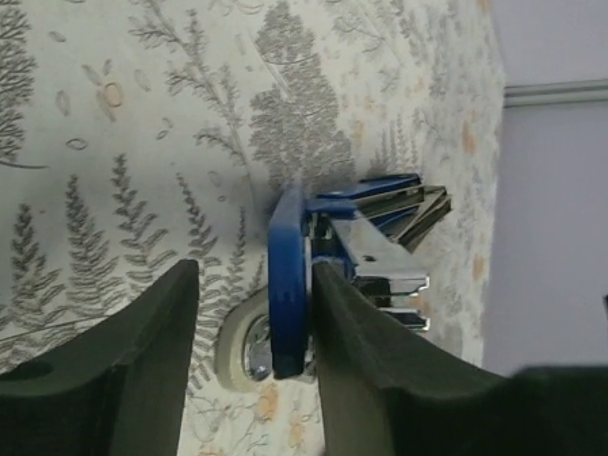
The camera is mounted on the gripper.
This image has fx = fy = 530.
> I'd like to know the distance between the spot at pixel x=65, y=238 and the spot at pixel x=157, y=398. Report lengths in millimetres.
74 millimeters
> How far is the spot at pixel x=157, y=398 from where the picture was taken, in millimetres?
93 millimeters
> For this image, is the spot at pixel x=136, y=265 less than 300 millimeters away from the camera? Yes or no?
yes
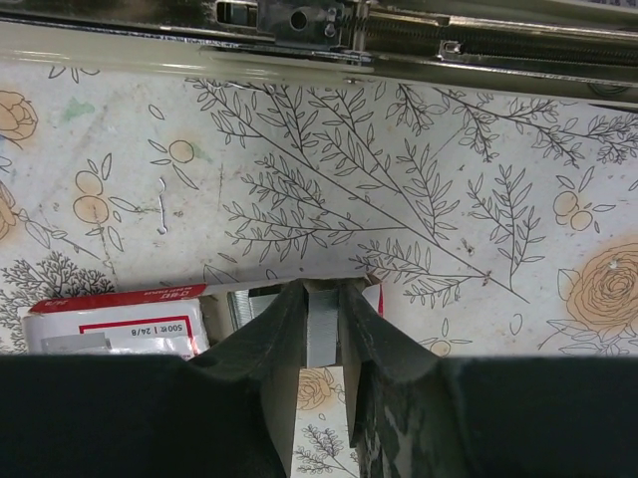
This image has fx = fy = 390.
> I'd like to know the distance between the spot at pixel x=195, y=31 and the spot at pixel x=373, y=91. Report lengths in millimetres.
57 millimeters
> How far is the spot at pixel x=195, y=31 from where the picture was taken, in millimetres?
96 millimeters
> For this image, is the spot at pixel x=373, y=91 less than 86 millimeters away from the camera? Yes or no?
no
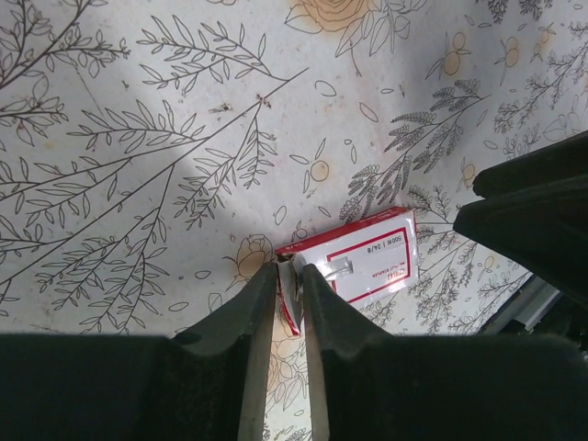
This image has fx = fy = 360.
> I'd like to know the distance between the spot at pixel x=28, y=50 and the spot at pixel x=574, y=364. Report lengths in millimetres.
137 millimeters
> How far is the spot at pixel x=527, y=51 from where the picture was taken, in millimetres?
199 millimeters
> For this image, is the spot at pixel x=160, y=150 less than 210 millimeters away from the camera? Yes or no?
yes
